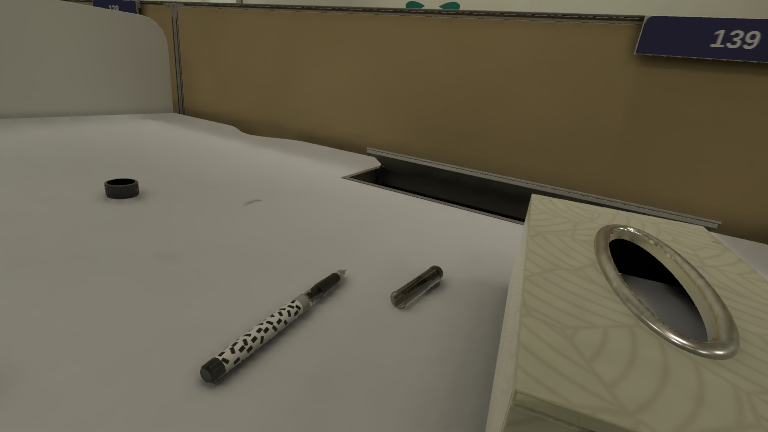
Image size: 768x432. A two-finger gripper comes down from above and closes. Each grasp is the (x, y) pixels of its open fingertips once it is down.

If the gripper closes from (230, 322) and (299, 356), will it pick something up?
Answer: Yes

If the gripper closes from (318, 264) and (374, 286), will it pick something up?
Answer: No

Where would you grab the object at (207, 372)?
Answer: [[270, 308], [313, 326]]

